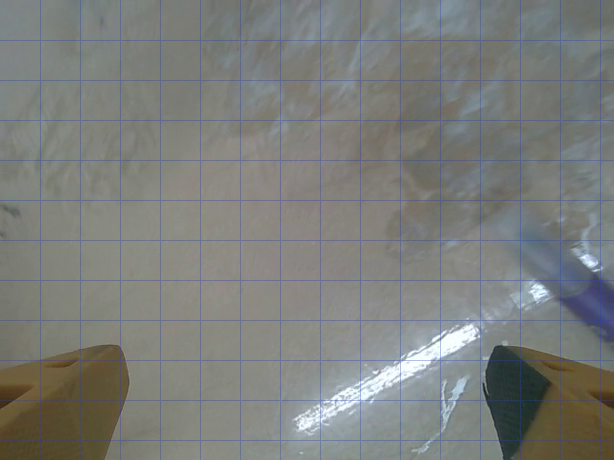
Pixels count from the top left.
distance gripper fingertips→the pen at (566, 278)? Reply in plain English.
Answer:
The pen at (566, 278) lies roughly 4.1 inches from the fingertips.
